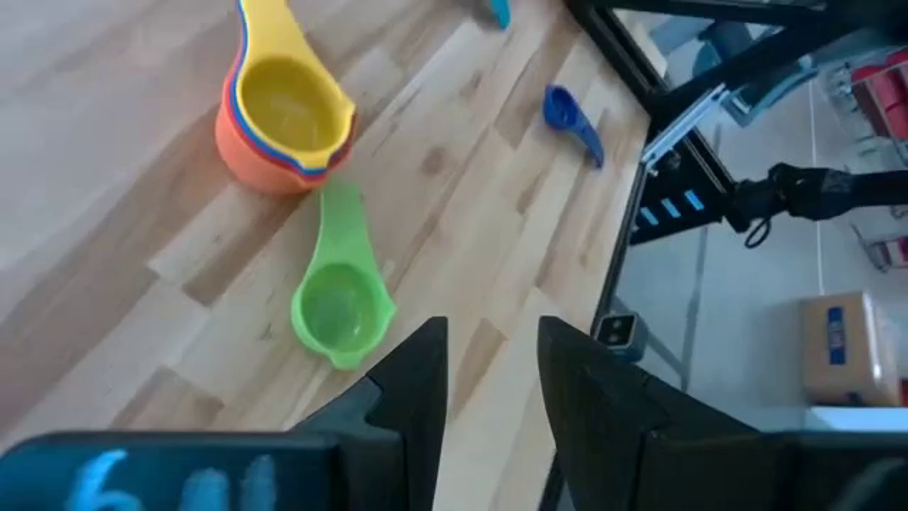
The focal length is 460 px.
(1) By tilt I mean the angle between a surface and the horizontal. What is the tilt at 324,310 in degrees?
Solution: about 4 deg
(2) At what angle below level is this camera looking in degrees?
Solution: about 50 deg
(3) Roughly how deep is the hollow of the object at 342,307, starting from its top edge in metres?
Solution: about 0.020 metres
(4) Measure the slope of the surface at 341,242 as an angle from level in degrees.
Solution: about 20 deg
